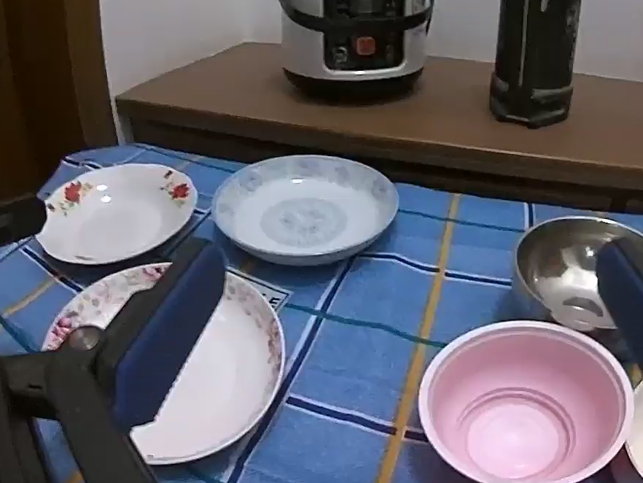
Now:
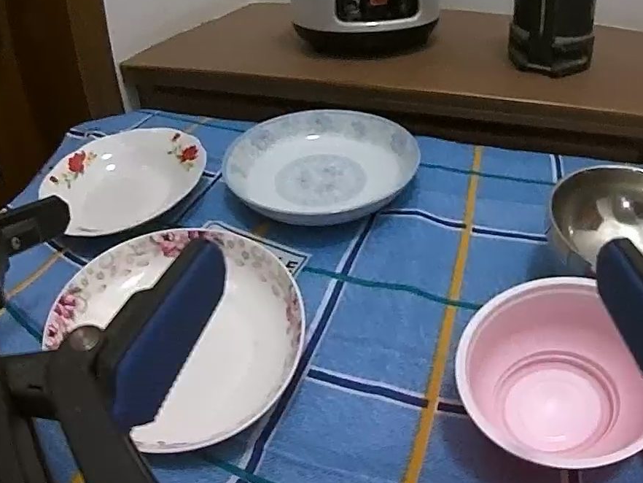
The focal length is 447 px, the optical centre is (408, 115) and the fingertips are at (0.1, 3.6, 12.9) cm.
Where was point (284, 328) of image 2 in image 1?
[265, 358]
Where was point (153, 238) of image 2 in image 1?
[146, 269]
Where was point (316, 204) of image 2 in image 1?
[299, 245]
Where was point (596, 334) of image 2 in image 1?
[556, 373]
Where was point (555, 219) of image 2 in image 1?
[519, 268]
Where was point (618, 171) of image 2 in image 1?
[584, 221]
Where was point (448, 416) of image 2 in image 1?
[414, 443]
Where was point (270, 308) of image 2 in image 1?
[253, 339]
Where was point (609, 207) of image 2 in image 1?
[574, 256]
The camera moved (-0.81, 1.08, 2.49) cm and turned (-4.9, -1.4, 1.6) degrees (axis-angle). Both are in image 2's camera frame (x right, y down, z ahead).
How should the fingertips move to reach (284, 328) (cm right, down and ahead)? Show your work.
Match in image 1: (265, 358)
Lens distortion: too large to triangulate
Estimated depth ≈ 24.0 cm
Right of the camera ≈ -7.5 cm
Down from the camera ≈ 12.8 cm
From the fingertips = (right, down, depth) - fingertips = (-7.5, 12.8, 24.0) - (0.1, 3.6, 12.9) = (-7.6, 9.2, 11.1) cm
If I closed now, would that point be between the fingertips? no
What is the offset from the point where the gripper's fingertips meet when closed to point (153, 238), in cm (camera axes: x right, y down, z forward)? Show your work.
Match in image 1: (146, 269)
Lens distortion: too large to triangulate
Estimated depth ≈ 27.9 cm
Right of the camera ≈ -18.6 cm
Down from the camera ≈ 8.9 cm
From the fingertips = (right, down, depth) - fingertips = (-18.6, 8.9, 27.9) - (0.1, 3.6, 12.9) = (-18.7, 5.3, 15.0) cm
If I closed now, would that point be between the fingertips? no
